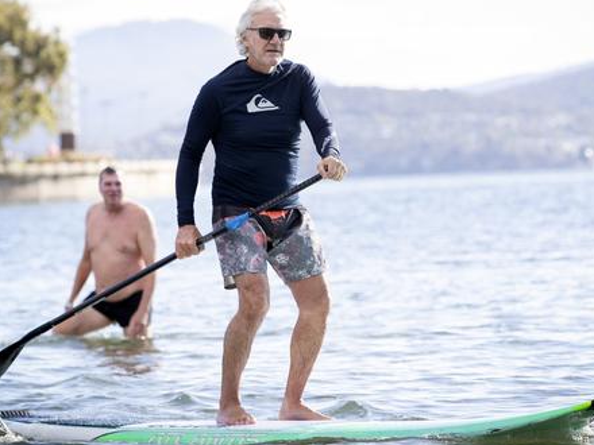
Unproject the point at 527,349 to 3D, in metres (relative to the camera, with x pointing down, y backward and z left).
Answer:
(1.11, -23.91, -2.01)

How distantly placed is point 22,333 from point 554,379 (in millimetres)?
11661

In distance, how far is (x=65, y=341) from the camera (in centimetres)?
2721

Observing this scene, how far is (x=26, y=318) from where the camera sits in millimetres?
34984

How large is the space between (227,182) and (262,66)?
32.9 inches

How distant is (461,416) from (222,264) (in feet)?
9.78

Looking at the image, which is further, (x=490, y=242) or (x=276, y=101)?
(x=490, y=242)

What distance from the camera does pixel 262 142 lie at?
49.2 ft

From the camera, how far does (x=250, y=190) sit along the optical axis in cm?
1519

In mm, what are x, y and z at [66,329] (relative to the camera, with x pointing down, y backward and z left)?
(1048, -26724, 2248)

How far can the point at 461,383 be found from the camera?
20.3 metres

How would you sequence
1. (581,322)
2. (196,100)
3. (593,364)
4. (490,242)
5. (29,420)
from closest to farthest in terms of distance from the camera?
1. (196,100)
2. (29,420)
3. (593,364)
4. (581,322)
5. (490,242)

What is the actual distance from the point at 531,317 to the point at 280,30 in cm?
1483

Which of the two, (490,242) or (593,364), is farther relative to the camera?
(490,242)

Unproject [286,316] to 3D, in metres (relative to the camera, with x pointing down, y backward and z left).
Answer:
(1.09, -31.94, 0.12)

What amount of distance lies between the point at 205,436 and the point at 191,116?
2.17 m

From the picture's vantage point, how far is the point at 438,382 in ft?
67.5

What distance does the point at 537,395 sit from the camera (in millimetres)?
19053

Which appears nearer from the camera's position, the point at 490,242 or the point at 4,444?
the point at 4,444

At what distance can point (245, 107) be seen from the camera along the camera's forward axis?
14.9 metres

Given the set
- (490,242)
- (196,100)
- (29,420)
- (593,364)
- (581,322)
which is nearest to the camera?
(196,100)

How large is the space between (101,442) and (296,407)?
1297mm

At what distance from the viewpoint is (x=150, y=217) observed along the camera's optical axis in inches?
992
